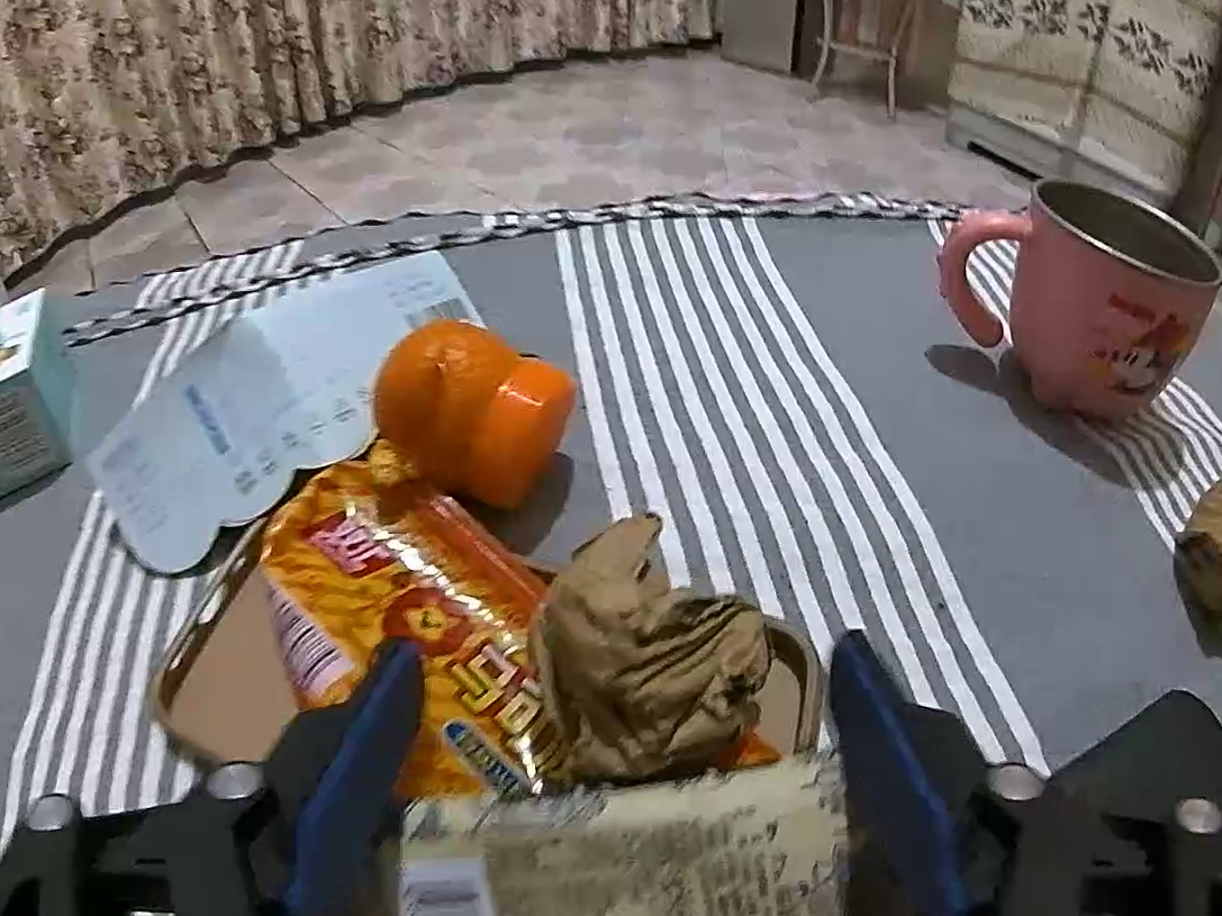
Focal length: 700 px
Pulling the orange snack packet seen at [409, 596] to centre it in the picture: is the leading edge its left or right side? right
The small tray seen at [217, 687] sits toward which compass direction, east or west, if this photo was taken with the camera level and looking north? west
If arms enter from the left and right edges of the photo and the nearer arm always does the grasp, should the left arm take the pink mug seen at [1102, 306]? no
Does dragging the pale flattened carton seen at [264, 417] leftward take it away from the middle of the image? yes
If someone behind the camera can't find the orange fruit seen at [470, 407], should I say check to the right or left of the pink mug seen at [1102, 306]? left
